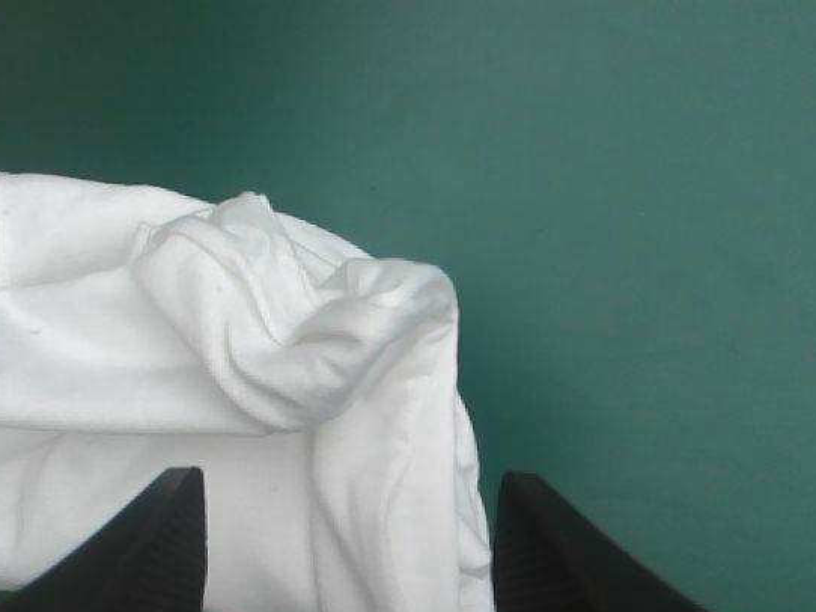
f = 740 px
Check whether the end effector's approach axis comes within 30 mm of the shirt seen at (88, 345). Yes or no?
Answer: no
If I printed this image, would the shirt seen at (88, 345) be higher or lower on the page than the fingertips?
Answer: higher
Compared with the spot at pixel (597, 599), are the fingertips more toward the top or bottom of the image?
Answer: top
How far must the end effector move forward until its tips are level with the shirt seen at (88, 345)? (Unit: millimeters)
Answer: roughly 84 mm
